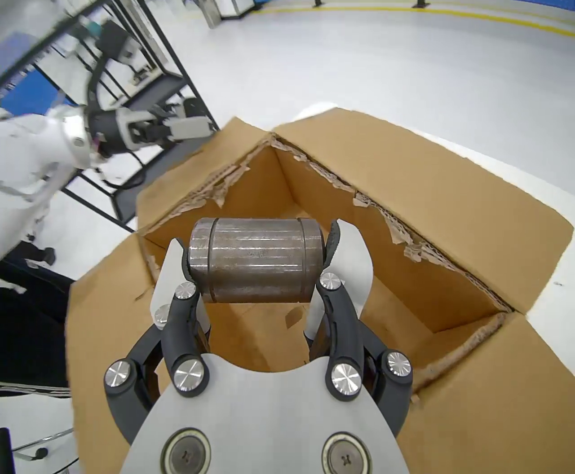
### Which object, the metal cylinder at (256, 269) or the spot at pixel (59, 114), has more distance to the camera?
The spot at pixel (59, 114).

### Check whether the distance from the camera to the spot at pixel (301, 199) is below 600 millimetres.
Yes.

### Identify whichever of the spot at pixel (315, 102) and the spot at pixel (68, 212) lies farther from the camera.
The spot at pixel (68, 212).

